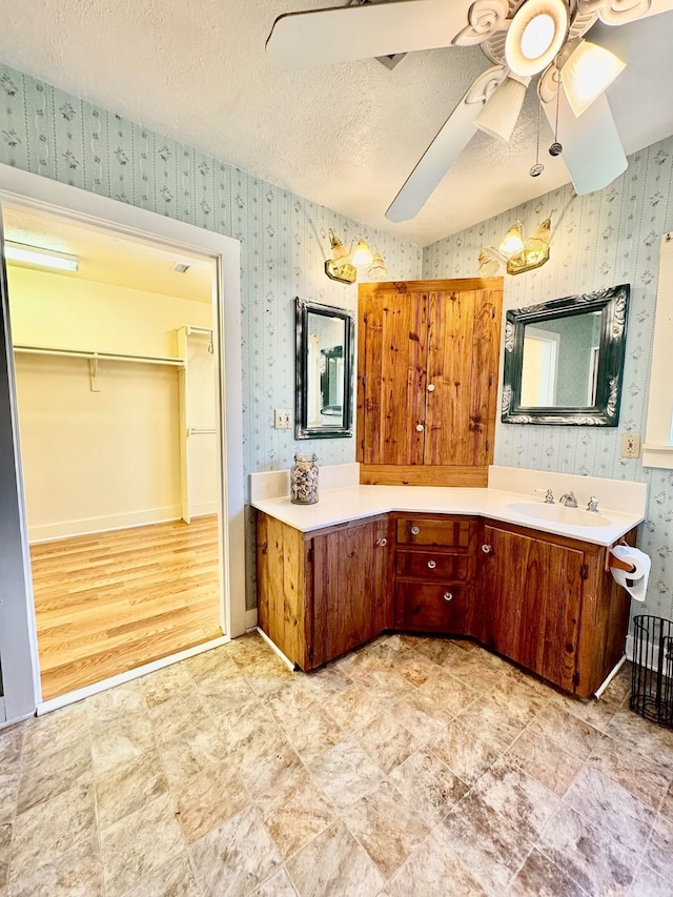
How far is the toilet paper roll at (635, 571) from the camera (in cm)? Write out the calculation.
Endpoints: (633, 547), (633, 600)
Real size ≈ 23.1 cm
Size in pixels = 600 - 547 = 53 px
Focal length ≈ 350 px
Distance from the camera = focal length · real size / size in pixels = 350 · 23.1 / 53 = 152.5 cm
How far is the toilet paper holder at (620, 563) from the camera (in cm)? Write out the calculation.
Endpoints: (621, 538), (621, 570)
Real size ≈ 14.2 cm
Size in pixels = 570 - 538 = 32 px
Distance from the camera = focal length · real size / size in pixels = 350 · 14.2 / 32 = 155.3 cm
